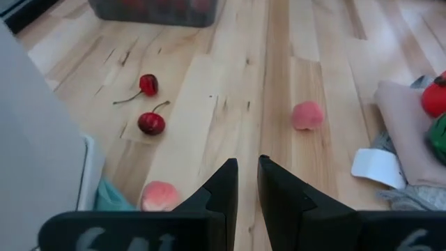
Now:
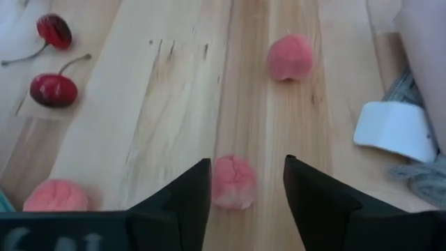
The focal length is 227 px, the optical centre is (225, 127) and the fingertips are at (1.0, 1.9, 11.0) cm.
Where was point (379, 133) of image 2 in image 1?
[368, 169]
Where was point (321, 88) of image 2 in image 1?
[328, 136]
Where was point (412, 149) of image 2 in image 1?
[390, 180]
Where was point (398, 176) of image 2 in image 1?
[382, 198]
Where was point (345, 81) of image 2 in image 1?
[343, 133]
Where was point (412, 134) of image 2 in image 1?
[389, 170]
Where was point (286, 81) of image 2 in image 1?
[304, 130]
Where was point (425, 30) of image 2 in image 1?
[393, 105]
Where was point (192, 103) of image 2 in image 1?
[241, 140]
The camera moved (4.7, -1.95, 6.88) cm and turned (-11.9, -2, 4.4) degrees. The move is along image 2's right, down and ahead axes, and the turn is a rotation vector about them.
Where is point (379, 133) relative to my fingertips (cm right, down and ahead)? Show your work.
Match in image 1: (368, 169)
Lens distortion: small
With the camera's turn undone = (368, 169) rotated by (11.9, 2, -4.4) degrees = (379, 110)
Shift in y = 110 - 133 = -23 px
Pixels from centre = 110 - 127 = -17 px
Depth = (focal length × move down - pixels from centre × move ahead) / shift = (227 × (-1.95) - (-17) × 6.88) / (-23) = (-442.65 - (-116.96)) / (-23) = -325.69 / (-23) = 14.2 cm
Right of the camera ≈ 9.8 cm
Down from the camera ≈ 0.4 cm
From the fingertips = (right, down, depth) - fingertips = (9.8, 0.4, 14.2) - (1.0, 1.9, 11.0) = (8.8, -1.5, 3.2) cm
Would closing now pinch that exact spot? no
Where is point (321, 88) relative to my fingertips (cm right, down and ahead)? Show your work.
Match in image 1: (328, 136)
Lens distortion: small
With the camera's turn undone = (328, 136) rotated by (11.9, 2, -4.4) degrees = (338, 80)
Shift in x = 338 - 321 = 17 px
Pixels from centre = 338 - 225 = 113 px
Depth = (focal length × move right - pixels from centre × move ahead) / shift = (227 × 4.7 - 113 × 6.88) / 17 = (1066.9 - 777.44) / 17 = 289.46 / 17 = 17.0 cm
Right of the camera = (x - centre x) × depth / focal length = (321 - 225) × 17.0 / 227 = 7.2 cm
Down from the camera = (y - centre y) × depth / focal length = (88 - 127) × 17.0 / 227 = -2.9 cm
From the fingertips = (right, down, depth) - fingertips = (7.2, -2.9, 17.0) - (1.0, 1.9, 11.0) = (6.2, -4.8, 6.0) cm
Would closing now pinch that exact spot? no
